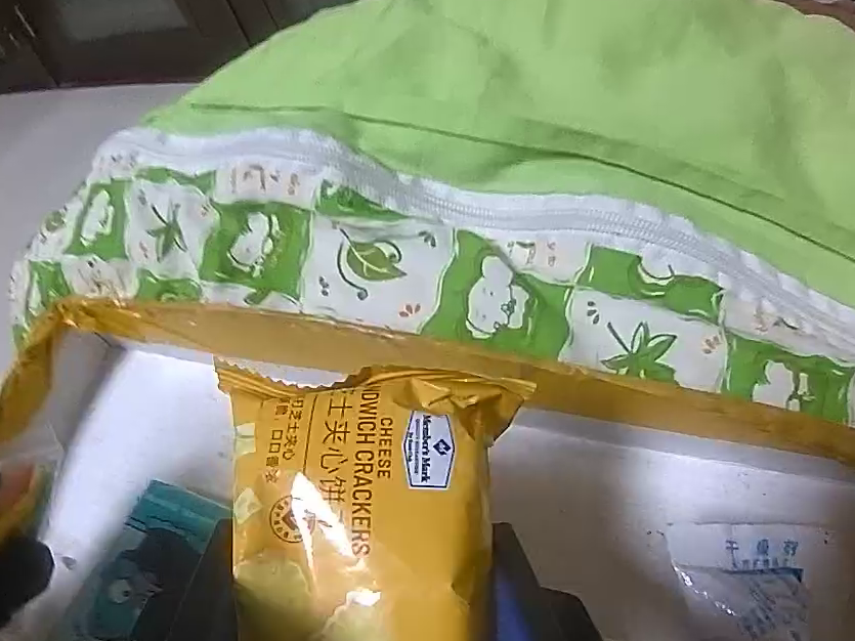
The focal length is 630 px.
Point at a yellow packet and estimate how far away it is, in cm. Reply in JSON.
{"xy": [359, 485], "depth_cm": 10.1}
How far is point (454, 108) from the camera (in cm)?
20.8
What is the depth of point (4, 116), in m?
1.695
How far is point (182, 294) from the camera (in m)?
0.242
